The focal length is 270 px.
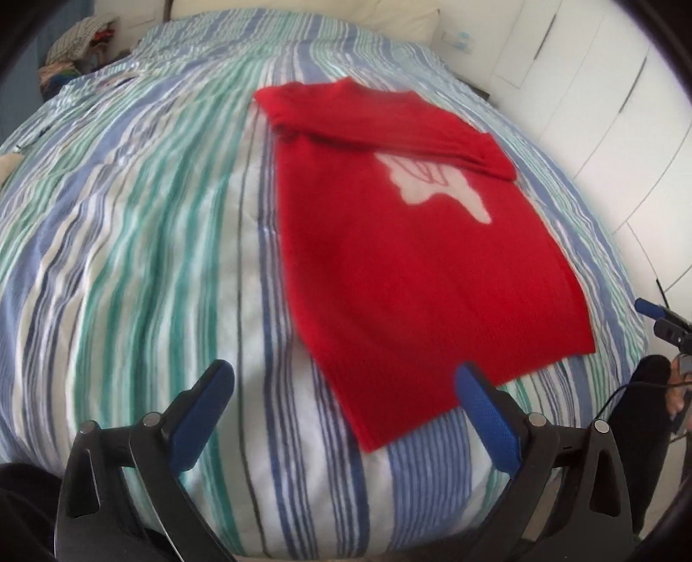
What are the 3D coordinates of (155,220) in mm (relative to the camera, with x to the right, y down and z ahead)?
(-136, -48, 154)

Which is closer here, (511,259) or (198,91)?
(511,259)

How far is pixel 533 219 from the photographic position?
0.28 m

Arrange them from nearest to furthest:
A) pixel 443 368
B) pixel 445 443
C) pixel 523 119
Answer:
pixel 445 443 < pixel 443 368 < pixel 523 119

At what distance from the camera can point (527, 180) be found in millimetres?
379

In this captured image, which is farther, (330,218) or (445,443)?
(330,218)

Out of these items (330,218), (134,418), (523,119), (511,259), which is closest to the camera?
(134,418)

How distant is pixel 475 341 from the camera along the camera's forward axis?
16.3cm

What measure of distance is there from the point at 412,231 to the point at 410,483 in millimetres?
175

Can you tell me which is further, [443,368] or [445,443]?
[443,368]

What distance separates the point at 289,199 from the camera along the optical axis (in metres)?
0.19

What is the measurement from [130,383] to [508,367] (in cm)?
23.6

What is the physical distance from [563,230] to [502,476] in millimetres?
391

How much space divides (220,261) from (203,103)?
0.965ft

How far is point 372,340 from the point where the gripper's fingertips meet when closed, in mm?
23

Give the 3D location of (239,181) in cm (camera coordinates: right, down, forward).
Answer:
(-8.4, -8.6, 19.5)

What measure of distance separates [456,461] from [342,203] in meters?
0.20

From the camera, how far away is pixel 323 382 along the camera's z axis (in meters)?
0.13

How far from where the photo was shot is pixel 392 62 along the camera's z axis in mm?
816

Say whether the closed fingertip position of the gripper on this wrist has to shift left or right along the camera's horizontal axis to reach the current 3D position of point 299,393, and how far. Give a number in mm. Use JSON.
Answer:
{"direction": "left", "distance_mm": 21}

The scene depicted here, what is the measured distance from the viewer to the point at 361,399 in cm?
12.7

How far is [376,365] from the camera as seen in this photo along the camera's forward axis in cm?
13.9

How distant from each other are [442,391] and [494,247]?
156 millimetres

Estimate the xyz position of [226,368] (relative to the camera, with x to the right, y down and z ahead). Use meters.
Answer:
(-0.047, 0.033, 0.097)

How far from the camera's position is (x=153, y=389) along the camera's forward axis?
10.3cm

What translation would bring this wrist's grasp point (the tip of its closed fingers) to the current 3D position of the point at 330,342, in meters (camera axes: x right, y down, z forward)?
(-0.006, -0.005, 0.009)

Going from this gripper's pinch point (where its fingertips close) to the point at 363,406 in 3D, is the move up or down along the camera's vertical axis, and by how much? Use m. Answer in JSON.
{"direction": "down", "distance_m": 0.026}
